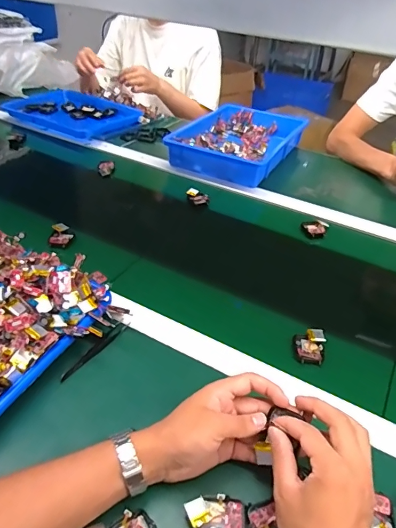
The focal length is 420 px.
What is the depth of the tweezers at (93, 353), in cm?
53.2
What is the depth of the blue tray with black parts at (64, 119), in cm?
118.8
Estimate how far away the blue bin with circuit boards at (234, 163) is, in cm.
105.7
